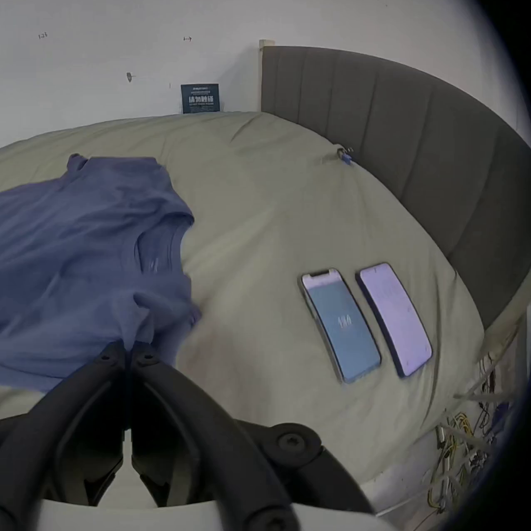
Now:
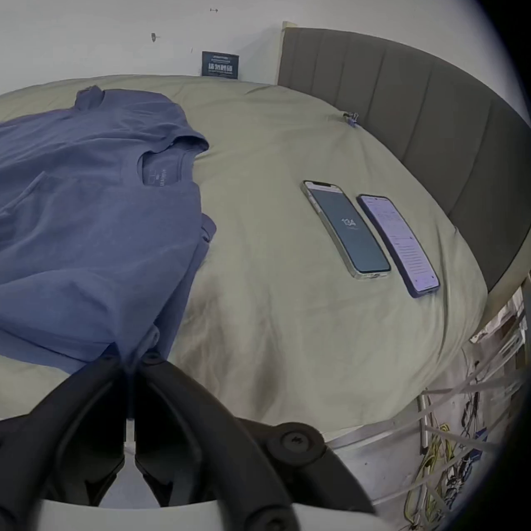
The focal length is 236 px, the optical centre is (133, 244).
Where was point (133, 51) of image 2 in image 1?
[110, 95]
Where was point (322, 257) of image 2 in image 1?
[313, 375]
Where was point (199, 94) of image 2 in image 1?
[184, 148]
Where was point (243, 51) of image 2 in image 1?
[222, 78]
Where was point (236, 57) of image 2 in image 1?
[215, 86]
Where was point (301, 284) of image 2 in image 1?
[288, 413]
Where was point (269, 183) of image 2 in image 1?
[266, 290]
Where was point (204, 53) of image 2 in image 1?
[183, 87]
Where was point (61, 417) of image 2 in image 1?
on the gripper
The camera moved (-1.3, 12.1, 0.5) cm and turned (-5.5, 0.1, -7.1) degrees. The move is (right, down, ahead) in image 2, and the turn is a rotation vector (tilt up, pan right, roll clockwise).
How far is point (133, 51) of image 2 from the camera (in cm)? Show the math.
In image 1: (110, 95)
Lens distortion: too large to triangulate
Estimated depth ≈ 84.5 cm
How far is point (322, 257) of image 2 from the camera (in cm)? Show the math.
In image 1: (313, 375)
Lens distortion: too large to triangulate
Estimated depth ≈ 17.1 cm
